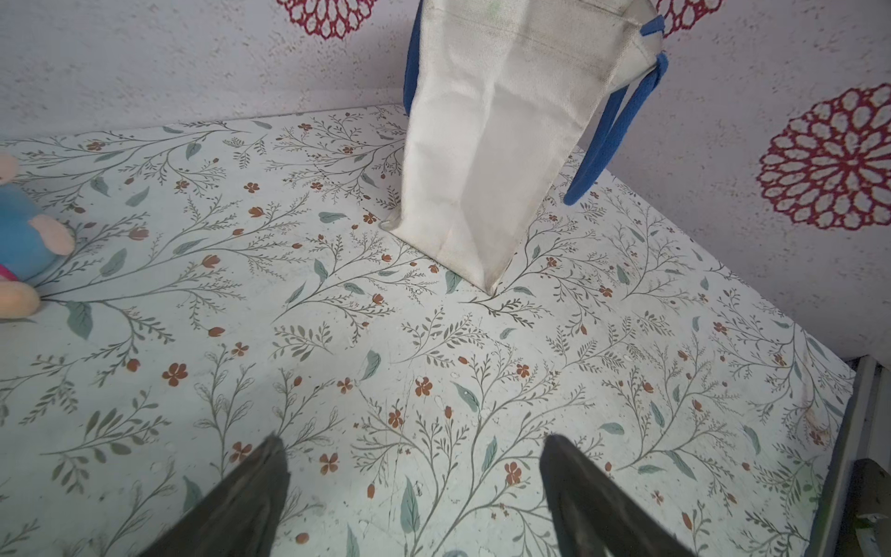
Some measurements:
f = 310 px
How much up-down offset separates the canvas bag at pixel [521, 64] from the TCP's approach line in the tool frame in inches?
4.4 in up

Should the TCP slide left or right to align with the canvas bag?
Right

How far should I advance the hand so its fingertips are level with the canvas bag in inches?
~7.8 in

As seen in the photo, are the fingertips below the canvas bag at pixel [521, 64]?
Yes

